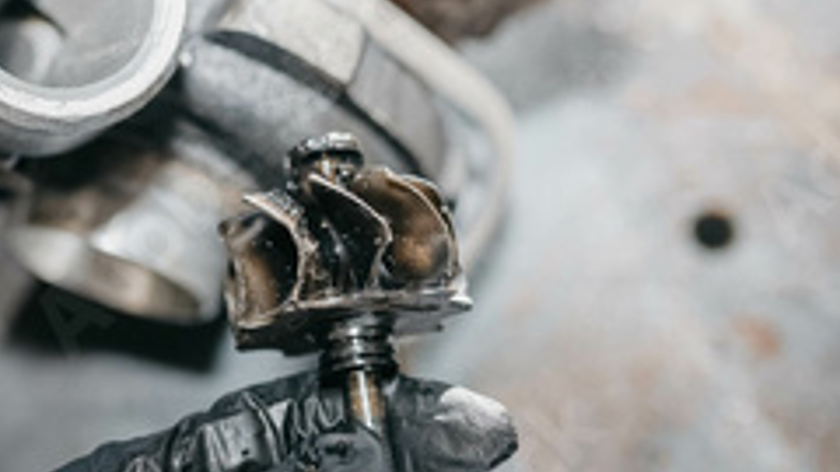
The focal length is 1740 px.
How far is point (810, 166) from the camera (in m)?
0.438
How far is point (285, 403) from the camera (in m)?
0.382
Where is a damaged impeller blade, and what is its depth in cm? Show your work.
Pixel: (341, 253)
Opposite edges: (229, 277), (453, 229)
Span in the image = √((453 - 229)² + (277 - 229)²) = 229 px
Physical span ≈ 4.4 cm
Distance = focal length · physical span / span in the image = 1740 · 4.4 / 229 = 33.4 cm
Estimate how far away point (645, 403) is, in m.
0.427
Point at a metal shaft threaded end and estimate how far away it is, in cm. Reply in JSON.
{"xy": [369, 407], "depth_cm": 34.3}
